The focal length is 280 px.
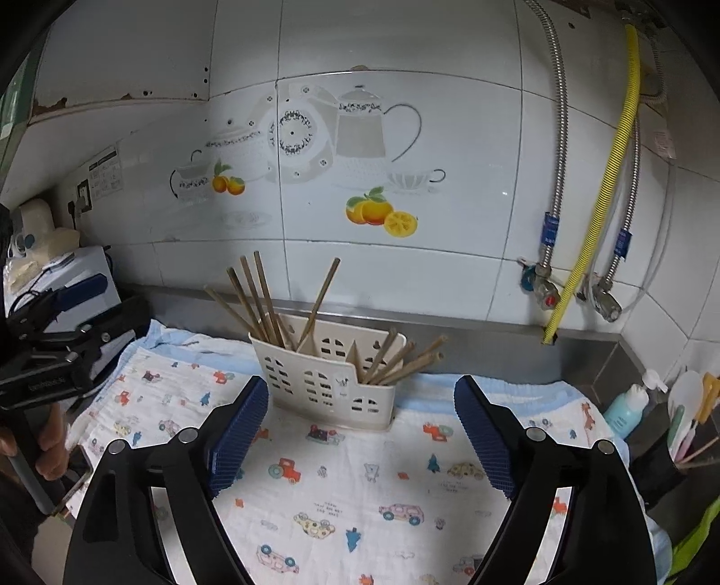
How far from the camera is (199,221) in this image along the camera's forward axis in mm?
417

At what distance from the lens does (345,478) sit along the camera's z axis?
1.022 feet

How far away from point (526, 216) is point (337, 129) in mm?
284

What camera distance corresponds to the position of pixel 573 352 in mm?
390

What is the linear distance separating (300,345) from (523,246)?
349 mm

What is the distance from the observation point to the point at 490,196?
0.322m

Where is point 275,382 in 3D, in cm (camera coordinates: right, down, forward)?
(-12.1, 11.0, 37.8)

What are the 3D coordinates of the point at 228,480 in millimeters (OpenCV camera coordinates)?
(-43, 58, 71)

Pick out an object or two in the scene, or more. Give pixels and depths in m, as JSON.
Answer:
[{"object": "white caddy", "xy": [324, 383], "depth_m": 0.334}]

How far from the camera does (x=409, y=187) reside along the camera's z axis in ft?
1.114

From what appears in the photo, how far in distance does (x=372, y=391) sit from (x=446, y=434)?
14.9 cm

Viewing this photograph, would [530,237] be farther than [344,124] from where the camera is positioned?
Yes

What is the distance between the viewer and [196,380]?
0.439 metres

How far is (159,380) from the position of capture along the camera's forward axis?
1.400 ft

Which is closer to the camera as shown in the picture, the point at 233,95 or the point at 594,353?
the point at 233,95

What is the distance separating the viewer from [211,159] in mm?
354

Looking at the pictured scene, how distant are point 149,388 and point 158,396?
0.039m

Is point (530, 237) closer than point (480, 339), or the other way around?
point (530, 237)
